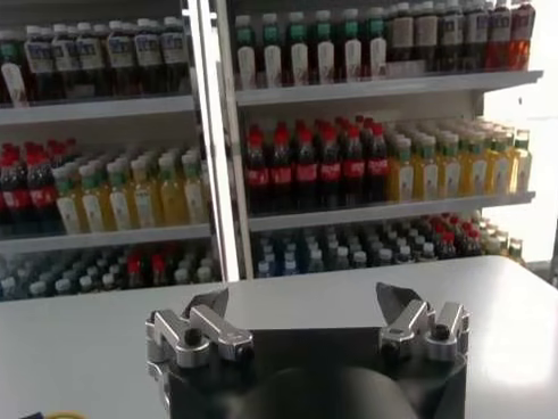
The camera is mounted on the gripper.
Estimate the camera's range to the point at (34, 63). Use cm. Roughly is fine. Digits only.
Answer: 102
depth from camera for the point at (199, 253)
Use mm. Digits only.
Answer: 1298
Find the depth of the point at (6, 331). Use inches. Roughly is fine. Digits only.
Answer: 20
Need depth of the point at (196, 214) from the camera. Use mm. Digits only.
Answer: 1103
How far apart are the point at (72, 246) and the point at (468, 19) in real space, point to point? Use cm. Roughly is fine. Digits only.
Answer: 129
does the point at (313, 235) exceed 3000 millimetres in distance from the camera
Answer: No
